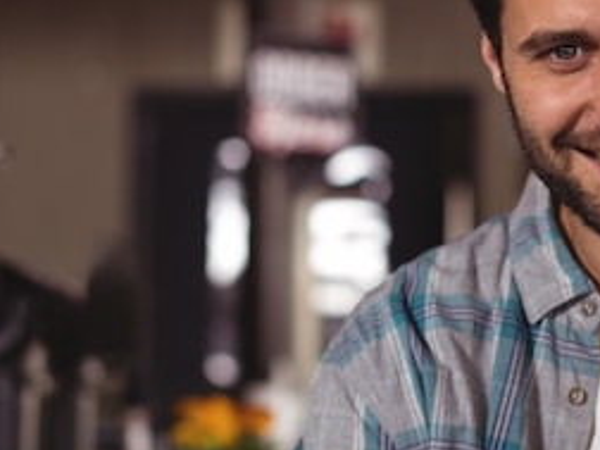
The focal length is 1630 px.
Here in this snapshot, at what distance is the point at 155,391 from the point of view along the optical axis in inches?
293

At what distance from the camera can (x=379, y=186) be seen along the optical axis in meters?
7.46

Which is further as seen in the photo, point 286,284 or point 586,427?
point 286,284

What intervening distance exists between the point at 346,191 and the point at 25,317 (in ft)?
14.1

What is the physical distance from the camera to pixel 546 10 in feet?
4.96

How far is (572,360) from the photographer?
1603 mm

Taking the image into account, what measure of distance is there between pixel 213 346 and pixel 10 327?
4.27 meters

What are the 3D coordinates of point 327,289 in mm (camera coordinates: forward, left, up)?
(7429, -125, -293)

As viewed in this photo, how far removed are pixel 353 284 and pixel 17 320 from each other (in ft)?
14.1

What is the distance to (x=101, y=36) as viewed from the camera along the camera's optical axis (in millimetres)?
7578

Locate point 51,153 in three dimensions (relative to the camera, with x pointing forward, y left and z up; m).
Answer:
(7.52, 1.13, 0.33)

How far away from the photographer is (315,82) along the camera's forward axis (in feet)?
18.9

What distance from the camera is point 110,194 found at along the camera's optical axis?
24.6 feet

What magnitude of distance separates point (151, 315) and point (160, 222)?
1.40 ft

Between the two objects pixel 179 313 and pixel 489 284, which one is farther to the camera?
pixel 179 313

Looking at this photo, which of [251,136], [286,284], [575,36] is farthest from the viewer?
[286,284]

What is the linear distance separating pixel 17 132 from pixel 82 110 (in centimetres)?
31

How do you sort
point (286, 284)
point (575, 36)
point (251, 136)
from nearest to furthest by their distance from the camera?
1. point (575, 36)
2. point (251, 136)
3. point (286, 284)

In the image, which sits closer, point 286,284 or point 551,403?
point 551,403

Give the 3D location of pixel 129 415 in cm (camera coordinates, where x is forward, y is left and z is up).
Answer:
(440, 46, -51)

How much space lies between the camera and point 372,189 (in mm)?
7457

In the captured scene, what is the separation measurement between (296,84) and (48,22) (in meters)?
2.22

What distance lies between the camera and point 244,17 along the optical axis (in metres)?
7.52
